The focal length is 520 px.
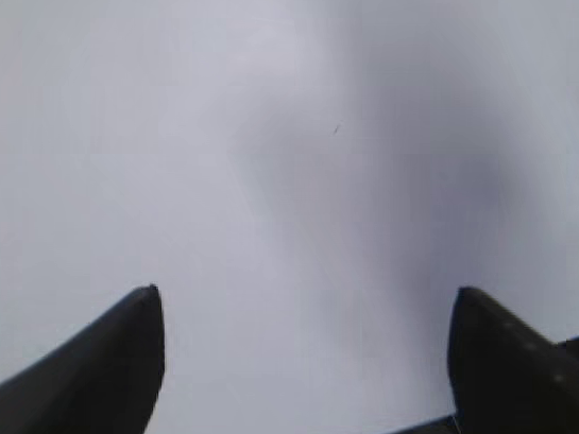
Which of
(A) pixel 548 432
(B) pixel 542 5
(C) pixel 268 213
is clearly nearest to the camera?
(A) pixel 548 432

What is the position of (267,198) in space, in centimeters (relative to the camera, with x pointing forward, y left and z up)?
(24.8, 1.1, 0.9)

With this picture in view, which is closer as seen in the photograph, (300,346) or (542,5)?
(542,5)

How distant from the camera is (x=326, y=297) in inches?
10.40

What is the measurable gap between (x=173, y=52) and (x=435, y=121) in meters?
0.119

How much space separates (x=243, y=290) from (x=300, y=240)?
0.040 m

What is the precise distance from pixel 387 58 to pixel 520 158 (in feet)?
0.246

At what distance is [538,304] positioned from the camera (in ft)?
0.841

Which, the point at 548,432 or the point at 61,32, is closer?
the point at 548,432

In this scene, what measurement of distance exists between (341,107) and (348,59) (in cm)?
2.1

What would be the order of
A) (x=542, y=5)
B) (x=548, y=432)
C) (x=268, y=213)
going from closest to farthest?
1. (x=548, y=432)
2. (x=542, y=5)
3. (x=268, y=213)

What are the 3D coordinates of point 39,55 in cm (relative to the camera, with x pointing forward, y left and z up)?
(23.2, 11.1, 7.2)

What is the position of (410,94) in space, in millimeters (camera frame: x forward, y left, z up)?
(226, -53, 54)

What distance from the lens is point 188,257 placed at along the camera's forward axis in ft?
0.859

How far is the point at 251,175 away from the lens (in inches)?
9.62

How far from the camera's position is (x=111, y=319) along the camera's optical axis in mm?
101

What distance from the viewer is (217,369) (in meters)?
0.284

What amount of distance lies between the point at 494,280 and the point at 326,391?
105 mm

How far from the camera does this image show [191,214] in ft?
0.832

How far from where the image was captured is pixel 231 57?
226 mm

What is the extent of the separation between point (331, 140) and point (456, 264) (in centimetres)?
8.6

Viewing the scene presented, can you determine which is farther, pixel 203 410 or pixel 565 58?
pixel 203 410

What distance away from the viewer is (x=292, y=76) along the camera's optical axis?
22.7 centimetres
